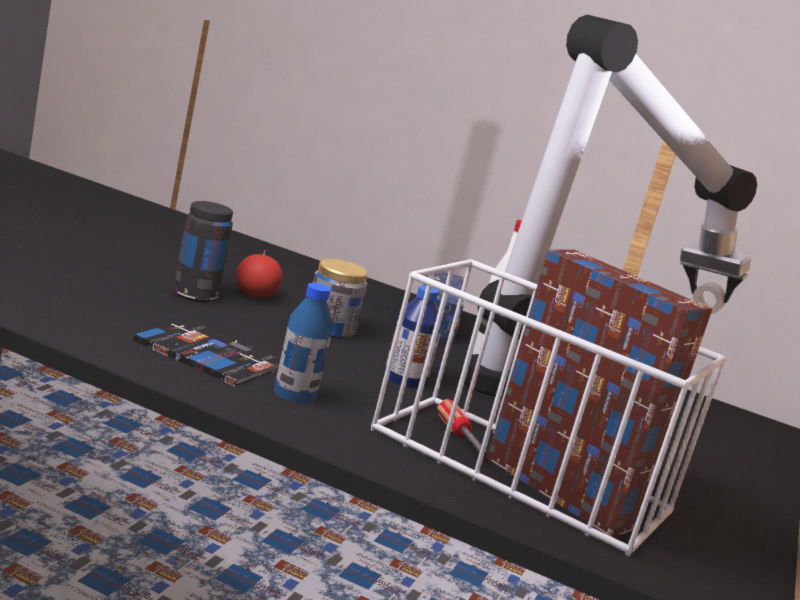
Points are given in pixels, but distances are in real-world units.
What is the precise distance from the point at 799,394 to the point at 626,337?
365.4 centimetres

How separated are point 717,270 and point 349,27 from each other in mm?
2999

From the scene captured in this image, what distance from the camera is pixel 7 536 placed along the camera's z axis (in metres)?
2.555

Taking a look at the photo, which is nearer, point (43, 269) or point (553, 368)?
point (553, 368)

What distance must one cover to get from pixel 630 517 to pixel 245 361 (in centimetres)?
55.0

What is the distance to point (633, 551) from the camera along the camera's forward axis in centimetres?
118.9

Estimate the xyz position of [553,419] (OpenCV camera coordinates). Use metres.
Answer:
(0.185, 0.144, 1.269)

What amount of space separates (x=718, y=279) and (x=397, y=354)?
10.650ft

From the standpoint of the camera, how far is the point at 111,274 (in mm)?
1675

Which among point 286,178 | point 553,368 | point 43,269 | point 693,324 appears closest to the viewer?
point 693,324

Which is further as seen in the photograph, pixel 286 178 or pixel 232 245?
pixel 286 178

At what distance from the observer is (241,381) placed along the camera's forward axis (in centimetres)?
138.7

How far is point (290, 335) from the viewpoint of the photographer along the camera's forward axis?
1355mm

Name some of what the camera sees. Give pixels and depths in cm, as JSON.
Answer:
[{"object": "book", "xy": [209, 352], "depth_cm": 143.7}, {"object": "box", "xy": [621, 329], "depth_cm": 119.7}]

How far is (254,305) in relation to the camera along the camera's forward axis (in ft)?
5.575

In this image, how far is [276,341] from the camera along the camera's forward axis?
1.567 metres

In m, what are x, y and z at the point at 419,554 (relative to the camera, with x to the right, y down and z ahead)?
(0.055, 0.712, 2.942)

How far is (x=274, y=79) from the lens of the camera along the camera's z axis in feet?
14.973
